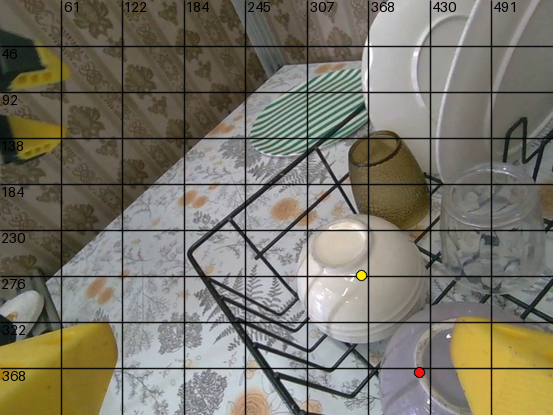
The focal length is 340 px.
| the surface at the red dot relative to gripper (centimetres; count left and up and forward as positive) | -7.6, -8.8, +5.8 |
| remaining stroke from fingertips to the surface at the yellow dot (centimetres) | 13.5 |
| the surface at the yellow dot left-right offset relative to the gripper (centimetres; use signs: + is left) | -6.1 |
